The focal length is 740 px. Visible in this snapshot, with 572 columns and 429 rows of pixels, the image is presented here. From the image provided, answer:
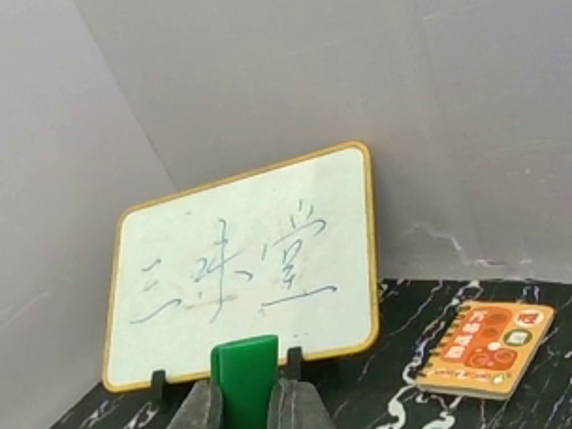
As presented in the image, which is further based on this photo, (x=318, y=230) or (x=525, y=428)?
(x=318, y=230)

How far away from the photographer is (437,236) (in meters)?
0.722

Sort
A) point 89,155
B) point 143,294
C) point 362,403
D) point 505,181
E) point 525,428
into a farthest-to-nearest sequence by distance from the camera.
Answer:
point 89,155, point 143,294, point 505,181, point 362,403, point 525,428

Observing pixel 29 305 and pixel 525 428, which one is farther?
pixel 29 305

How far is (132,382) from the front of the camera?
0.713 m

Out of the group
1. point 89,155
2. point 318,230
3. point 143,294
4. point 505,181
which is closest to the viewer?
point 505,181

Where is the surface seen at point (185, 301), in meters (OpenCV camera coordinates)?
(-0.100, 0.087, 0.731)

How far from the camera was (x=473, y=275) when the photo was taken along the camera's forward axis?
2.285 ft

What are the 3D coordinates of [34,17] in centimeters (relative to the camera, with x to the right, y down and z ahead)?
(-26.9, -20.8, 82.7)

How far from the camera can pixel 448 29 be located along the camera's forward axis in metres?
0.609

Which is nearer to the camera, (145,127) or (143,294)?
(143,294)

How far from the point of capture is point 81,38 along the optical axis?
86.5 centimetres

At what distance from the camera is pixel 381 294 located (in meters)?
0.730

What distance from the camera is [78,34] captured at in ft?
2.826

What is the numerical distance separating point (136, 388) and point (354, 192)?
11.15 inches

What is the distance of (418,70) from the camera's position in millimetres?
646

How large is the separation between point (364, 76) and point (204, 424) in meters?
0.599

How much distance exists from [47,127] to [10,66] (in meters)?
0.071

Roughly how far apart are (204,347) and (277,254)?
11.1 centimetres

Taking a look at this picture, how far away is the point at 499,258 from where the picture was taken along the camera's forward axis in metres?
0.685

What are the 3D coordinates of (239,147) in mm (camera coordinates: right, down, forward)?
(-51, -72, 834)

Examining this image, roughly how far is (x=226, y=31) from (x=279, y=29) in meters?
0.066

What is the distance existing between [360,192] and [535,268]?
6.74 inches
